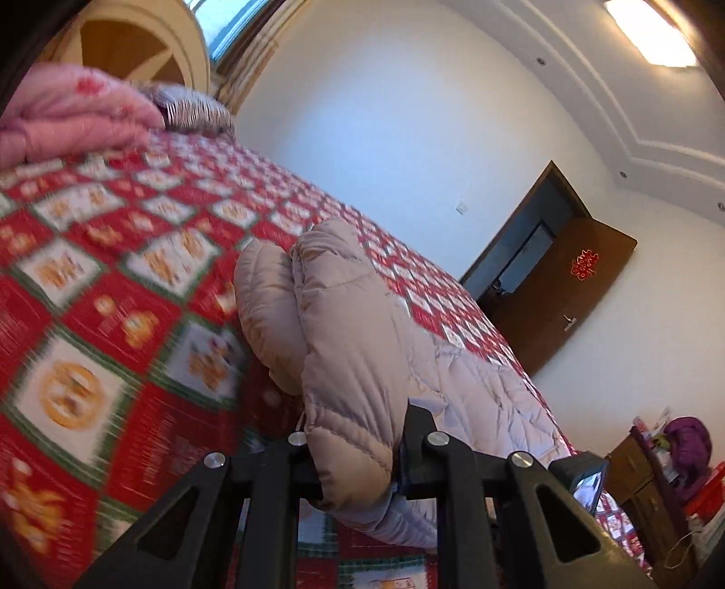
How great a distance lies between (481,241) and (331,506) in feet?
8.770

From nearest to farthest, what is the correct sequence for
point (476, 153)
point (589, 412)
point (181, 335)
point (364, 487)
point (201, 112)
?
point (364, 487), point (181, 335), point (201, 112), point (589, 412), point (476, 153)

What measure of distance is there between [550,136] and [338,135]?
6.503 feet

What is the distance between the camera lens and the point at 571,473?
0.138 meters

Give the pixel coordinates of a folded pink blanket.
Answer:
(68, 113)

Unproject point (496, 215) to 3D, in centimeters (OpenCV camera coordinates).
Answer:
(121.2, -88.9, 226.5)

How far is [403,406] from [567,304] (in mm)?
2786

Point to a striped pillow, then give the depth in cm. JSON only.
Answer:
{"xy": [195, 109], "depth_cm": 73.7}

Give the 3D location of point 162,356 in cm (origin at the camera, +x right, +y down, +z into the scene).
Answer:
(-16.1, 3.5, 17.8)

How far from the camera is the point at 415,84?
1628 millimetres

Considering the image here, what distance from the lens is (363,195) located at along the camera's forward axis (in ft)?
6.920

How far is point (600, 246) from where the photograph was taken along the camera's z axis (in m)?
1.926

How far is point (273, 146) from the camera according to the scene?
5.901 ft

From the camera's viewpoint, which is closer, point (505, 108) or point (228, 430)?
point (228, 430)

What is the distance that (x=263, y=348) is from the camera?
12.3 cm

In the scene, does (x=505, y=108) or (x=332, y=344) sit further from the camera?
(x=505, y=108)

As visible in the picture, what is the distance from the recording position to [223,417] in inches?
7.05

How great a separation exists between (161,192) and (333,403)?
0.500 m

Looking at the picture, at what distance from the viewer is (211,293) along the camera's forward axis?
0.890 ft

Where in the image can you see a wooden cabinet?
(653, 494)
